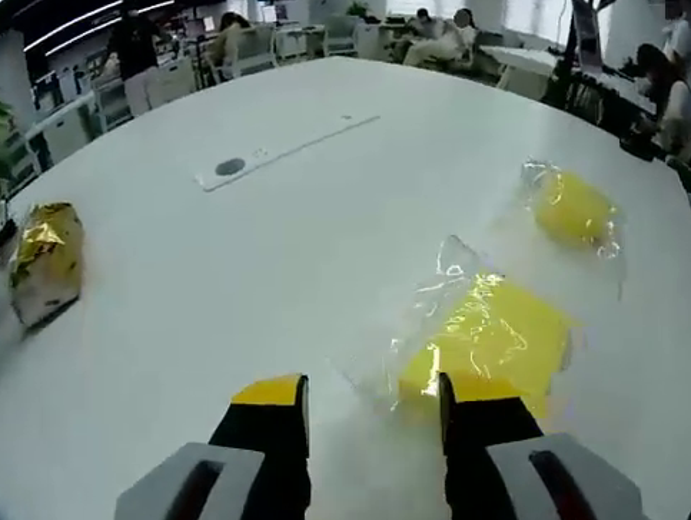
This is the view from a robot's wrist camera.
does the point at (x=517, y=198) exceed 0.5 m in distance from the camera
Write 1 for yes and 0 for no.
0
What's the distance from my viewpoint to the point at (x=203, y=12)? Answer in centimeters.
216.3 cm
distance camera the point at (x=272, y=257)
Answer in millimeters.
247 mm
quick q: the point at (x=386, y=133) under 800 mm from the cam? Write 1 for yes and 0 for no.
1
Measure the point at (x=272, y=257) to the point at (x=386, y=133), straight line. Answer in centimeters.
26.6 cm
